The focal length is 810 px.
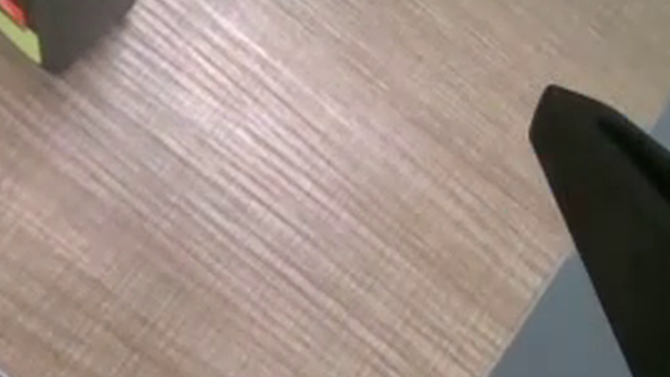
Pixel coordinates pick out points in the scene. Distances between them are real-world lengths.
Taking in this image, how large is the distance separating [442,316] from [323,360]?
0.135 ft

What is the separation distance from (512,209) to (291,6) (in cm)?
9.7

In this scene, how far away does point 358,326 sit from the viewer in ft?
0.856

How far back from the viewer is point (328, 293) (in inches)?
10.17

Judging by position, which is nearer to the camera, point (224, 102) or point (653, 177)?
point (653, 177)

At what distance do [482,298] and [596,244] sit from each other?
16.0 cm

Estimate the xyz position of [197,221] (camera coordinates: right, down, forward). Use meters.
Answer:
(-0.042, 0.010, 0.246)

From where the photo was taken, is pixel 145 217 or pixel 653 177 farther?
pixel 145 217

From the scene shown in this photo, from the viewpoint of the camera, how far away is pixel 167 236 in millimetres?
243

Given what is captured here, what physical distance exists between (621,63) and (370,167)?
96 millimetres

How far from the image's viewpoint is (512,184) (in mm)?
280

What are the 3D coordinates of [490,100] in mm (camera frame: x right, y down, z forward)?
(49, -29, 280)

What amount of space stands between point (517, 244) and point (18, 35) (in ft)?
0.558

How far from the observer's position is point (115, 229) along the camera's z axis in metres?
0.238

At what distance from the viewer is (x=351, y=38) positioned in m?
0.266

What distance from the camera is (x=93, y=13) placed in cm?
20.1

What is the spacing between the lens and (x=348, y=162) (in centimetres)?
26.3

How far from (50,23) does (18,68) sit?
5.6 cm

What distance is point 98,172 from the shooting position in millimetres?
237

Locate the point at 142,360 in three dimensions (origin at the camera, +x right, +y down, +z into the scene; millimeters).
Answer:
(-57, 52, 239)
